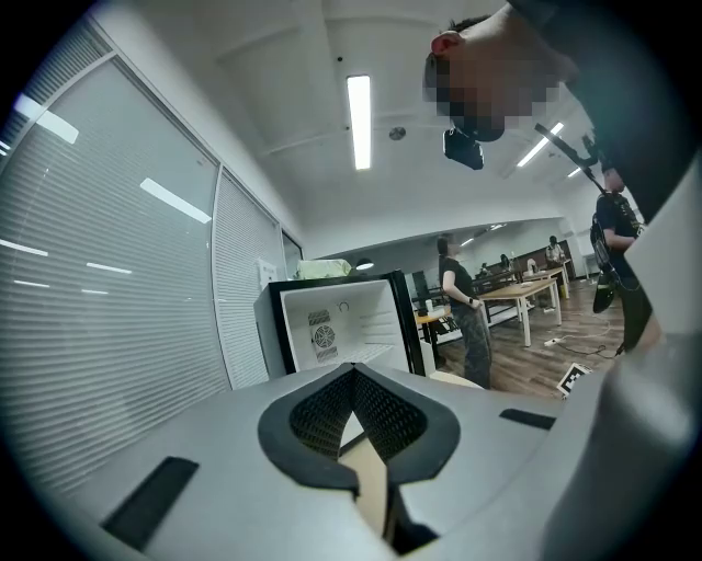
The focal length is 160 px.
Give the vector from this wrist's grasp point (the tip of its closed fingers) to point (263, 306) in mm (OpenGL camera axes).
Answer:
(-230, -3, -287)

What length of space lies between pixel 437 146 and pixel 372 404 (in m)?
3.752

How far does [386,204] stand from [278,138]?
2.191 m

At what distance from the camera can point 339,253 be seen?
3.084 metres

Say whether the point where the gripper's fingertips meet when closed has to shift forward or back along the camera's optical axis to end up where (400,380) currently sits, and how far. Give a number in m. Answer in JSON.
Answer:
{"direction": "back", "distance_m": 0.028}

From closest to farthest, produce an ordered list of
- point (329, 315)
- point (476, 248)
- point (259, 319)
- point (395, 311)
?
point (259, 319)
point (395, 311)
point (329, 315)
point (476, 248)

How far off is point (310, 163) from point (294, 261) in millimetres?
1694

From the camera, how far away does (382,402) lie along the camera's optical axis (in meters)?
0.076

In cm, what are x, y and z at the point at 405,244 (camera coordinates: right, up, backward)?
(121.4, 87.3, -351.6)

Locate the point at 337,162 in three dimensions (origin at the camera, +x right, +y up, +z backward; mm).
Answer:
(-225, 2117, -2505)

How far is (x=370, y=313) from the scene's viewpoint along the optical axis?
2.162ft

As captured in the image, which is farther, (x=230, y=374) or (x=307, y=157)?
(x=307, y=157)

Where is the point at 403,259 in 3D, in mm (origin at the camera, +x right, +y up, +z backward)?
(1162, 556, -3541)

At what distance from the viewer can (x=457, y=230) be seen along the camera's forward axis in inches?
116.21

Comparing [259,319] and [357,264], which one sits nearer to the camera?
[259,319]

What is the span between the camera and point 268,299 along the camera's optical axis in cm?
34.2

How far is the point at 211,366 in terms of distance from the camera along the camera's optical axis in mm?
662

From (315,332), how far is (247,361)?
733 mm

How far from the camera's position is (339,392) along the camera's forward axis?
0.292ft

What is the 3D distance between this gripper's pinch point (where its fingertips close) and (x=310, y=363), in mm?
519

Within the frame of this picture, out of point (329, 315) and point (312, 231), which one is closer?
point (329, 315)

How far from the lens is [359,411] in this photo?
0.094 metres

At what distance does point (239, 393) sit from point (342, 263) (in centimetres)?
46.7

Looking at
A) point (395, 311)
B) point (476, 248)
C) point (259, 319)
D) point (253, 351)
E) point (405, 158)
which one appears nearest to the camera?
point (259, 319)

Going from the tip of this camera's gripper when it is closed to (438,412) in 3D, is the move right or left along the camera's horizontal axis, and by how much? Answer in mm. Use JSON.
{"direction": "right", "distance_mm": 28}

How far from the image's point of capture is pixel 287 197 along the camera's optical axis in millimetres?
2569

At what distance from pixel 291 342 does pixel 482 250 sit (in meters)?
4.917
